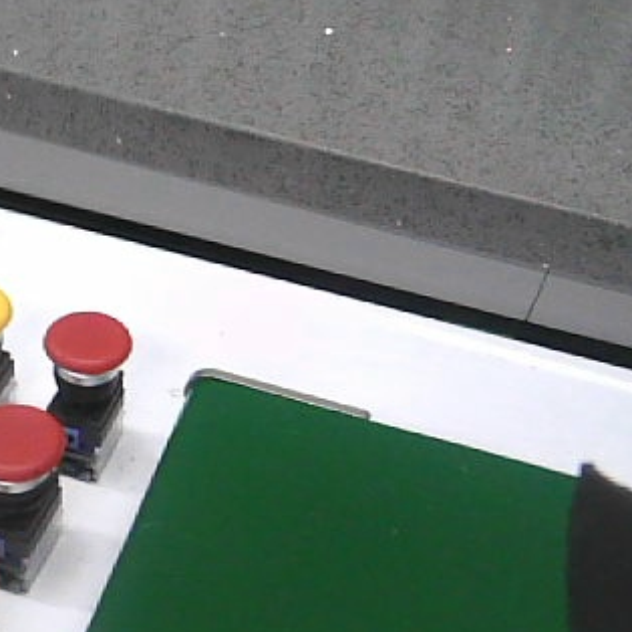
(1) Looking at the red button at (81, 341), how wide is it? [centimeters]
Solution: 3.7 centimeters.
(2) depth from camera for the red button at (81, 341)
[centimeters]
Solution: 42.6 centimeters.
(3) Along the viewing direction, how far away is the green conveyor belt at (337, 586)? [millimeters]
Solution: 356 millimeters.
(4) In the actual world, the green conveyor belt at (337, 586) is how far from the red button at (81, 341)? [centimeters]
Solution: 15.3 centimeters.
